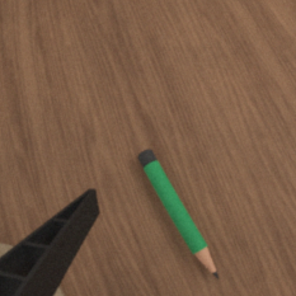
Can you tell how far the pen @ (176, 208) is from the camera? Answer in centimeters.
18.3 cm

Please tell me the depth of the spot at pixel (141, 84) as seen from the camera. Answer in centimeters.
21.9 cm

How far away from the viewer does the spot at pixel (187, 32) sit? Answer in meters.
0.233 m

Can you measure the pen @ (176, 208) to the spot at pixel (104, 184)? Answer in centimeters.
4.6 cm

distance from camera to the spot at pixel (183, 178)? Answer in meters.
0.199 m

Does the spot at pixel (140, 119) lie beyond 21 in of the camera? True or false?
False

